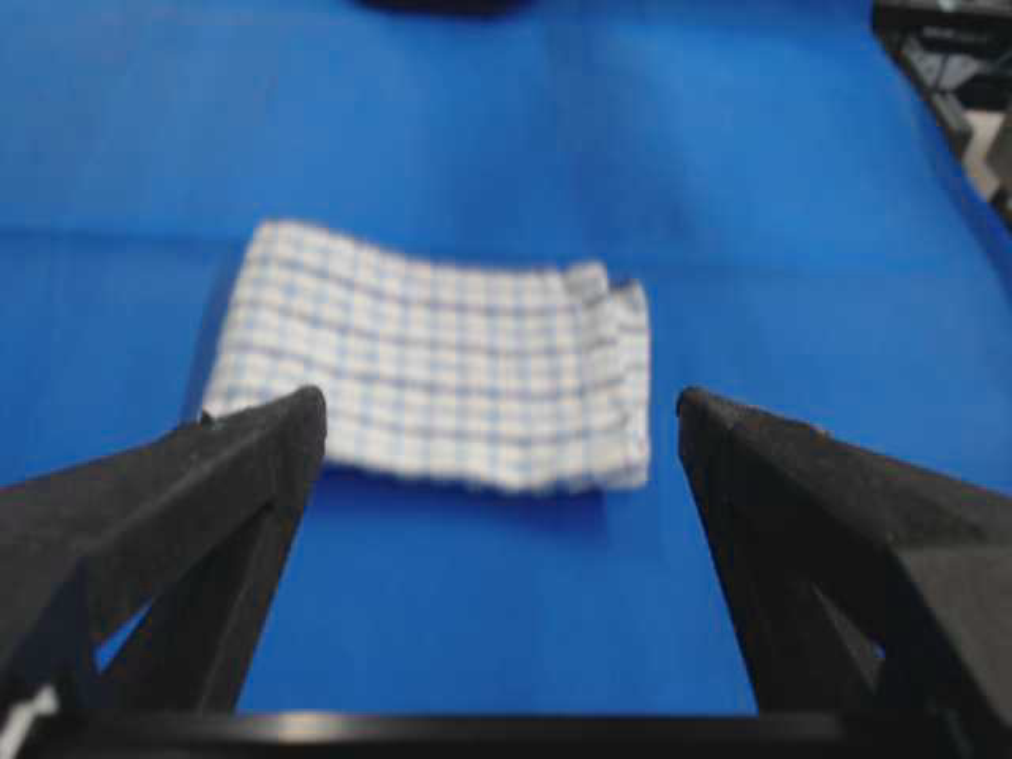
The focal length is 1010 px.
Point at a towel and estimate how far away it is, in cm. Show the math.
Pixel: (486, 378)
Edges: (221, 332), (649, 390)
Apparent size = sqrt((649 - 221)**2 + (390 - 332)**2) = 432 px
True size ~ 18.6 cm
Distance = focal length * true size / apparent size = 1010 * 18.6 / 432 = 43.5 cm
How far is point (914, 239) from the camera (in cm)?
56.3
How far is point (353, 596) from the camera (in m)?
0.363
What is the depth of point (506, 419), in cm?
42.6
